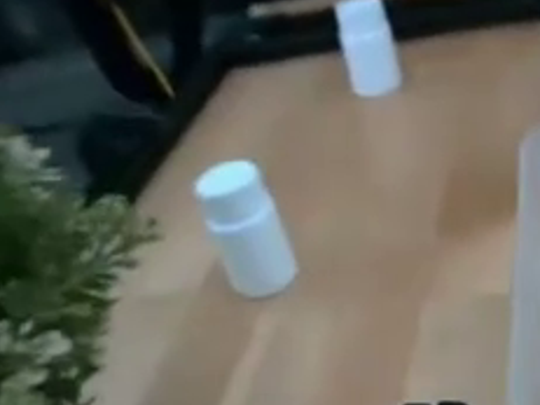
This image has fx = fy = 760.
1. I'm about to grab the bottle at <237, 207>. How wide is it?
About 0.039 m.
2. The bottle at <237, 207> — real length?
About 0.079 m.
